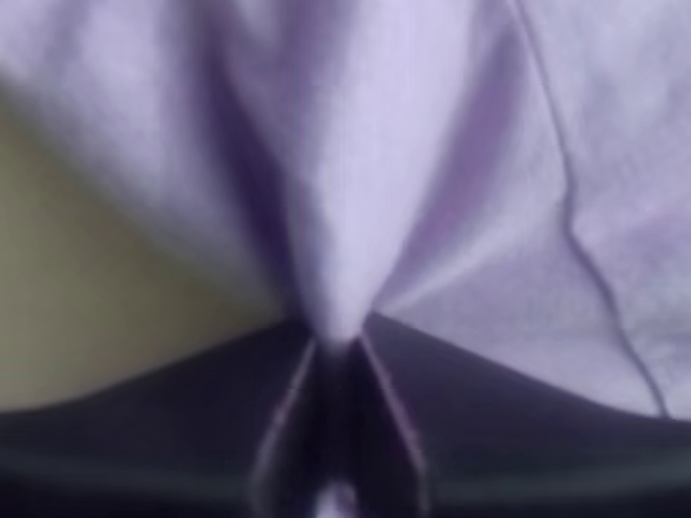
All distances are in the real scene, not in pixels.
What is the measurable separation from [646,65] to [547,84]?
0.021 m

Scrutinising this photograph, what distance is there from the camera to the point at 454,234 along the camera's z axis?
0.110 metres

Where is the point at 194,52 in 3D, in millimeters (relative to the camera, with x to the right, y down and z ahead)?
(-23, -31, 94)

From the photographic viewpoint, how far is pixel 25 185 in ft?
0.353

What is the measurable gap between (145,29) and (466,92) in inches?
2.05

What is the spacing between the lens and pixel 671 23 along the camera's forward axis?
0.101m

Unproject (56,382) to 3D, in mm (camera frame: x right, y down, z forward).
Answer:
(-60, 27, 126)

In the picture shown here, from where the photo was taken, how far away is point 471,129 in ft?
0.342

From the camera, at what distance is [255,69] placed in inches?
3.70

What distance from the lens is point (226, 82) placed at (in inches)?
3.77

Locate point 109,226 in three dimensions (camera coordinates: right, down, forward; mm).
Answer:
(-42, -5, 112)

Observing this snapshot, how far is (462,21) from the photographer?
97mm

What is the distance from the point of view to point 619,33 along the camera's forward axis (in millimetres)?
100

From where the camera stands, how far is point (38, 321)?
4.70 inches

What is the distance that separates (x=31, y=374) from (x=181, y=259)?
4.6 centimetres

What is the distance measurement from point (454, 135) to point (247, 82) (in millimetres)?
35
